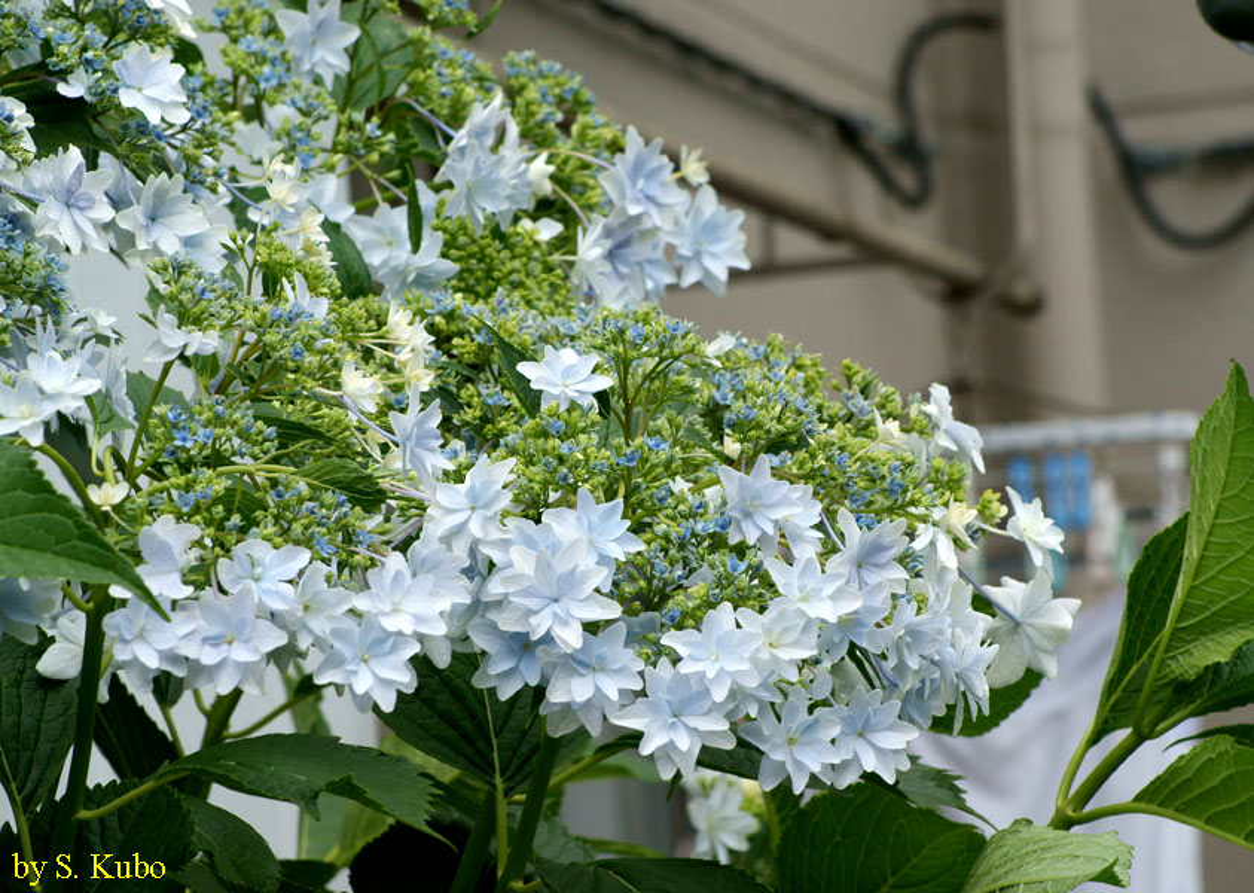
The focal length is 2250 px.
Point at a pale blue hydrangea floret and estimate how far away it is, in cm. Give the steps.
Position in the image: (644, 182)
Endpoints: (627, 130), (671, 225)
Size in the image = √((671 − 627)² + (225 − 130)²) = 105 px
True size ≈ 4.6 cm
Depth = focal length × true size / size in the image = 2250 × 4.6 / 105 = 98.6 cm
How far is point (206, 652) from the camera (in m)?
0.701
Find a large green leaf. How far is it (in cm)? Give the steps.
Position in the image: (313, 774)
Endpoints: (164, 768), (429, 789)
Size in the image = √((429 − 164)² + (789 − 768)²) = 266 px
True size ≈ 9.0 cm
Depth = focal length × true size / size in the image = 2250 × 9.0 / 266 = 76.1 cm
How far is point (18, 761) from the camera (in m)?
0.809
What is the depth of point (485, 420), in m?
0.822
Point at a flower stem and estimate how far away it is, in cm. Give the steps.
Position in the image: (82, 722)
Endpoints: (64, 850), (103, 585)
Size in the image = √((103 − 64)² + (850 − 585)²) = 268 px
True size ≈ 8.9 cm
Depth = focal length × true size / size in the image = 2250 × 8.9 / 268 = 74.7 cm
